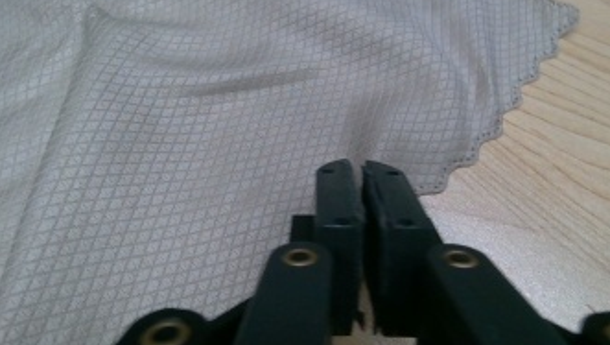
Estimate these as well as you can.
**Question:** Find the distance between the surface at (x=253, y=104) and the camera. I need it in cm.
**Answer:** 11.7 cm

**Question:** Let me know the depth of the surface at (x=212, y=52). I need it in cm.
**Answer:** 12.8 cm

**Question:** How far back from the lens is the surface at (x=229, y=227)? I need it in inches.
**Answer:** 3.9 in

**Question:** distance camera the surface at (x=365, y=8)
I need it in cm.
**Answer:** 13.2 cm

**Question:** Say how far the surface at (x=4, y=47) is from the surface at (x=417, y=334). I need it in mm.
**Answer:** 157 mm

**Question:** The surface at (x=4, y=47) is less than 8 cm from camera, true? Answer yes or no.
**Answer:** no

